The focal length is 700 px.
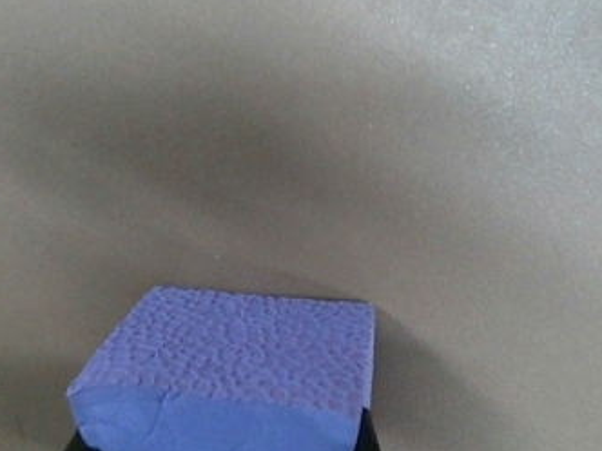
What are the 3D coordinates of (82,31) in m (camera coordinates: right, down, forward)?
(-0.056, -0.050, 0.174)

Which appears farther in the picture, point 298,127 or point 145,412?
point 298,127

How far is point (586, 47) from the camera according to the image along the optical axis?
0.162 meters

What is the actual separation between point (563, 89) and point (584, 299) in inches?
2.03

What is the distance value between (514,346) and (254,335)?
0.068m

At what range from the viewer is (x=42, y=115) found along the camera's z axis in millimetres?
181

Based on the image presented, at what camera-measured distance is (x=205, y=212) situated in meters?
0.181

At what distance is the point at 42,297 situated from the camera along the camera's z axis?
19.2cm

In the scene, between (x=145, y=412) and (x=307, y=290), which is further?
(x=307, y=290)

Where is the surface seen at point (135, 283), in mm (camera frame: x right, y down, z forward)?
(-45, 15, 188)

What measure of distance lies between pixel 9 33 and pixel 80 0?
0.021 m

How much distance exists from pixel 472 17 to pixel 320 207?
0.192 feet

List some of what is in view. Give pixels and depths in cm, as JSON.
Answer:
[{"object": "purple foam cube", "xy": [225, 446], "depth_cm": 13.1}]

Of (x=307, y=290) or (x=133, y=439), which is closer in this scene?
(x=133, y=439)

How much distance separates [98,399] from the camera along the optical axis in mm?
132

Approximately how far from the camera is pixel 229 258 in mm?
183

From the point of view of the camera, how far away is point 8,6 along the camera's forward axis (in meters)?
0.175

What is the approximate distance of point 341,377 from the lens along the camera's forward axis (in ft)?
0.464
